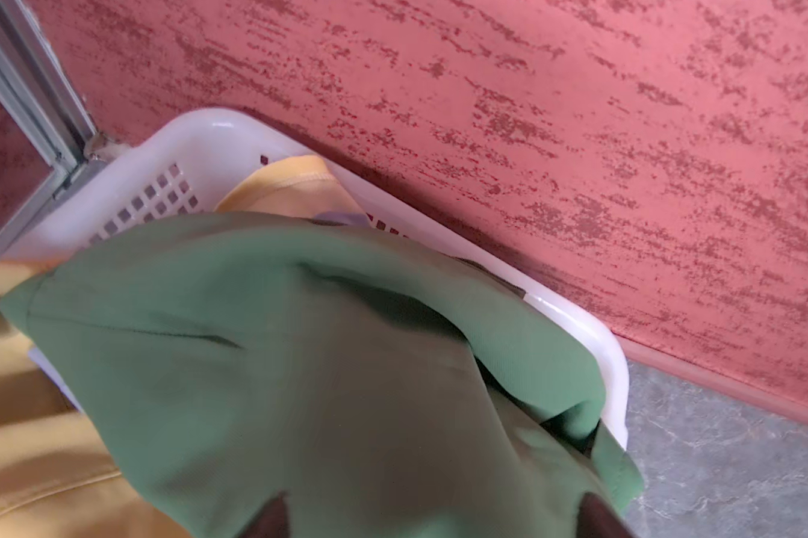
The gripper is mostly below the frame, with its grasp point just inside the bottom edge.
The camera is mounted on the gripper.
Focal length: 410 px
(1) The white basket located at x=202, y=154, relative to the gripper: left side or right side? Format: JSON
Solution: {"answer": "left"}
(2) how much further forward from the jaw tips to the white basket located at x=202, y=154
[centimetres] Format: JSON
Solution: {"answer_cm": 22.6}
